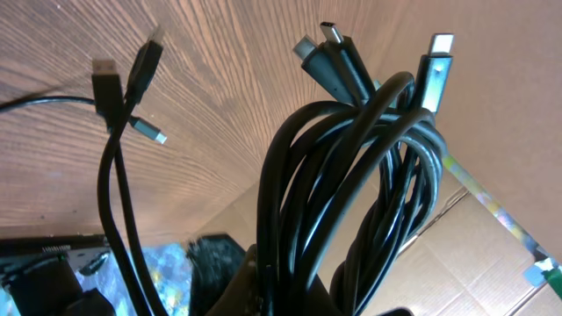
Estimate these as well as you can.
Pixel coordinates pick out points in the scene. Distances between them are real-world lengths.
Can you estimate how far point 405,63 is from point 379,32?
16.8 centimetres
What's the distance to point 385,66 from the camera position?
80.9 centimetres
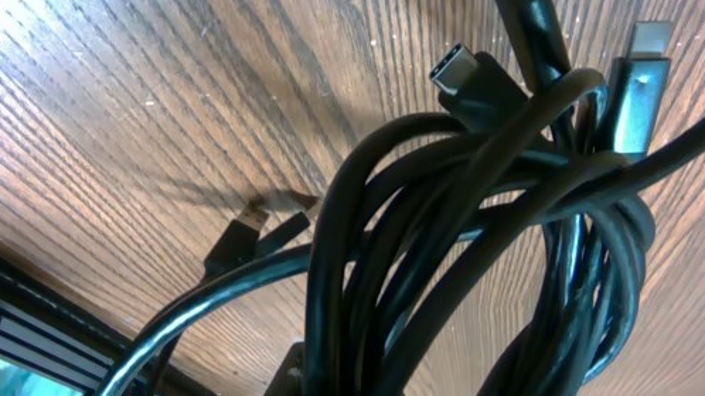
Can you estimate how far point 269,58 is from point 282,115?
2.5 centimetres
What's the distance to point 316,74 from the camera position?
16.2 centimetres
